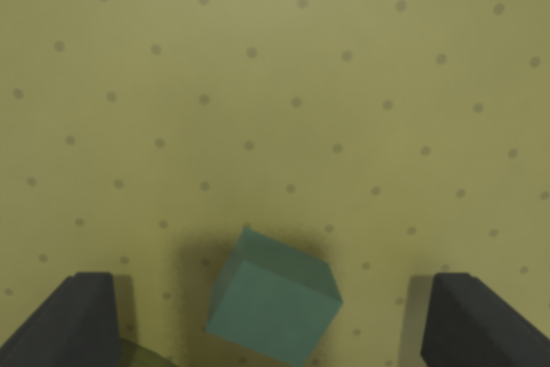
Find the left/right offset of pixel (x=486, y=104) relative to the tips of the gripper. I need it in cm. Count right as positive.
5.2
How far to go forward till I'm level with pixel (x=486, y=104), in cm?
1.1
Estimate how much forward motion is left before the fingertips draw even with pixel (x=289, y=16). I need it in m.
0.011
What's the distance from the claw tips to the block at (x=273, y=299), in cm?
1.0
